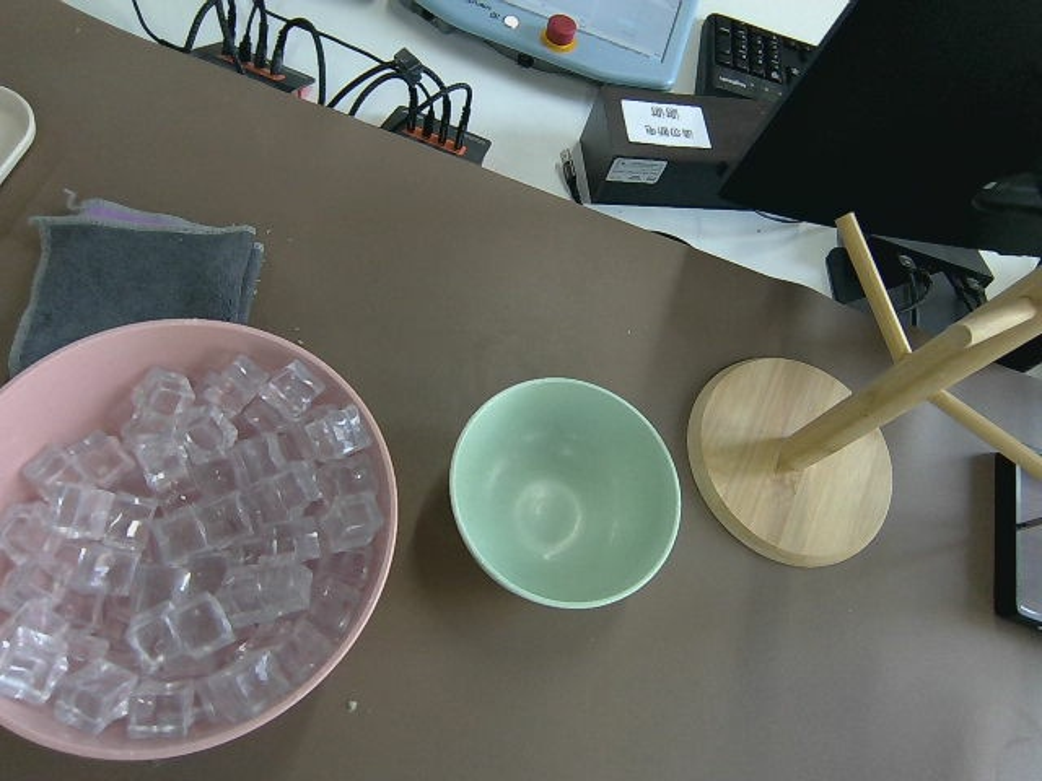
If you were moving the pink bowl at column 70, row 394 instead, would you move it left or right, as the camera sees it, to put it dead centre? right
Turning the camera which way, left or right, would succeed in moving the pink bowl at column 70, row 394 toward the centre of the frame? left
